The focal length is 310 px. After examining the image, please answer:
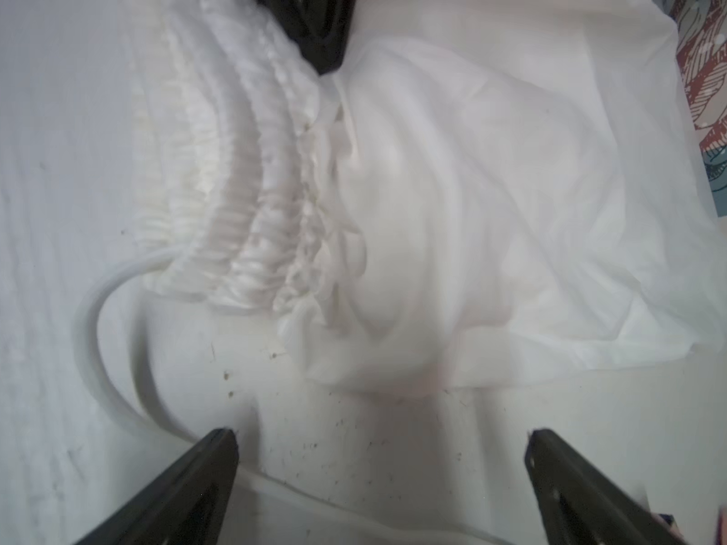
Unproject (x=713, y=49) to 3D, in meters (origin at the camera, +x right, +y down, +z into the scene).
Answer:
(0.468, -0.278, 0.379)

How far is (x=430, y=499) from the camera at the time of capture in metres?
0.147

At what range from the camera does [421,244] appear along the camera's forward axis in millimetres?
154

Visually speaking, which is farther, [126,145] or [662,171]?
[662,171]

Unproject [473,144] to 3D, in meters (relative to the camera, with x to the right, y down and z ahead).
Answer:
(0.071, -0.076, 0.191)

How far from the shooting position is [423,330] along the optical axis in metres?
0.150

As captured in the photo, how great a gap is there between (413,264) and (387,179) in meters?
0.041

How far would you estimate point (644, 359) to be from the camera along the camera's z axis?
0.246 m

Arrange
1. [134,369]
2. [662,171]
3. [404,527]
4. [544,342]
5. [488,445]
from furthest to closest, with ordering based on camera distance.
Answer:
[662,171] > [544,342] > [488,445] > [404,527] > [134,369]

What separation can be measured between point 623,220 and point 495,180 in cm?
16.7

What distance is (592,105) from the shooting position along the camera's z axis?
0.881 ft

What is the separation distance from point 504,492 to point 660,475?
0.190 metres

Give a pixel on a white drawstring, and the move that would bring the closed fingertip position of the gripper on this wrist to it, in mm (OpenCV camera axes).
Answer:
[87, 333], offset (-93, -32, 6)

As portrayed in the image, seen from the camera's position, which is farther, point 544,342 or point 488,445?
point 544,342

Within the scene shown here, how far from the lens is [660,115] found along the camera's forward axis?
13.54 inches

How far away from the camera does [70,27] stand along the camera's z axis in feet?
0.354

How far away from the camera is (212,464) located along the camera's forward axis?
85 millimetres

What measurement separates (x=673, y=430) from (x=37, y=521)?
16.30 inches

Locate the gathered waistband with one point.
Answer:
(235, 188)
